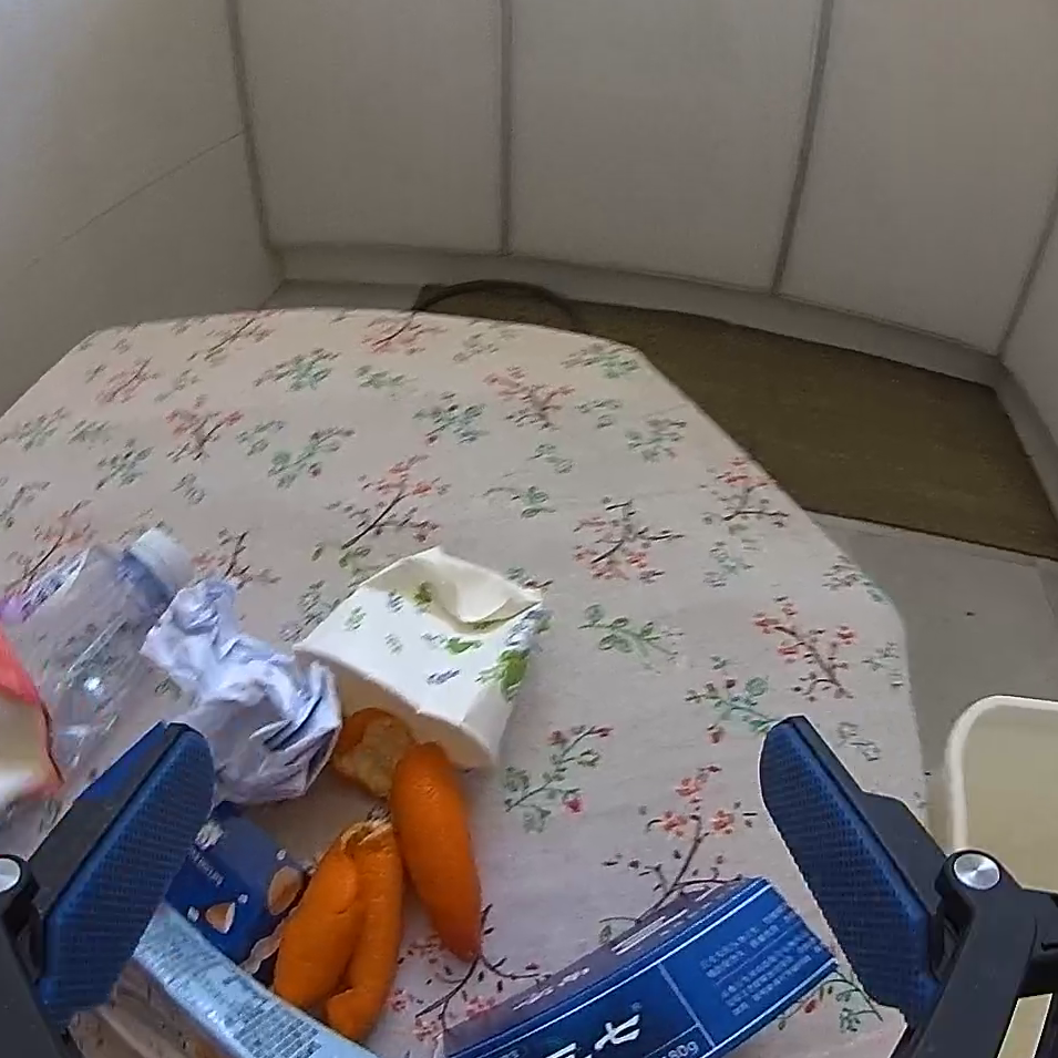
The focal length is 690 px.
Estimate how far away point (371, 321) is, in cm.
45.8
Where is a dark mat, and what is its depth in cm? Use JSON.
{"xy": [835, 430], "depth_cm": 81.6}
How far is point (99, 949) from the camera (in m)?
0.06
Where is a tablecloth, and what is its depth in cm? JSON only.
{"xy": [390, 430], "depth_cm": 38.4}
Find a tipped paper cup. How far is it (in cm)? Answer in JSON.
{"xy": [435, 650], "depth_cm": 26.4}
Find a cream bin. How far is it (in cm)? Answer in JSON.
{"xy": [1056, 710], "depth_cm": 25.4}
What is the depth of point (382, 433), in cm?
38.3
